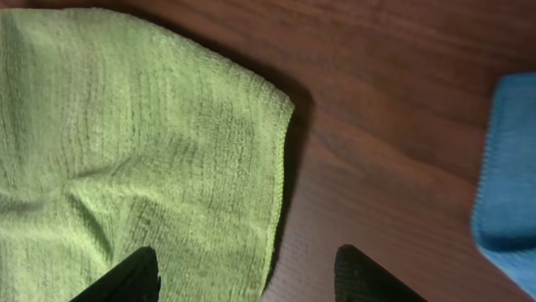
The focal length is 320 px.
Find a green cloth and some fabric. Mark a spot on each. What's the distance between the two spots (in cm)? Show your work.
Green cloth: at (138, 127), depth: about 24.0 cm
Fabric: at (517, 223), depth: about 15.5 cm
Offset across the image: about 21.8 cm
Depth offset = 24.0 - 15.5 = 8.5 cm
Distance = sqrt(offset across the image^2 + depth offset^2) = sqrt(21.8^2 + 8.5^2) = 23.4 cm
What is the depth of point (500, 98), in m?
0.16
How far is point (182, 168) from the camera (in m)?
0.23
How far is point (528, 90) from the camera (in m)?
0.15
